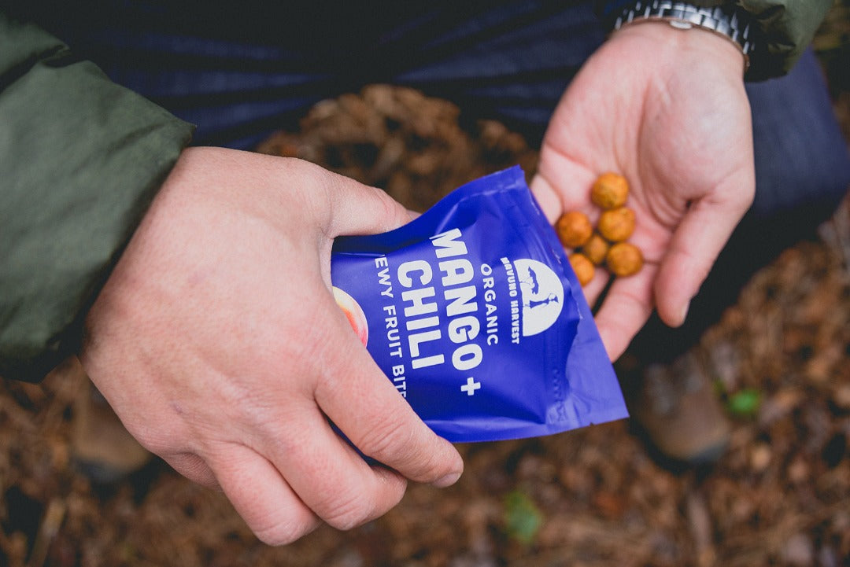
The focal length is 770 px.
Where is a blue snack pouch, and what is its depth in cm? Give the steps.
Location: (478, 317)
Endpoints: (386, 233), (604, 421)
Apparent span = √((604 - 386)² + (421 - 233)²) = 288 px
Real span ≈ 9.5 cm
Distance = focal length × real span / apparent span = 770 × 9.5 / 288 = 25.4 cm
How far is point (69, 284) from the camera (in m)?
0.209
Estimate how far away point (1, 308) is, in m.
0.213
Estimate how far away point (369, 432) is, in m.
0.224
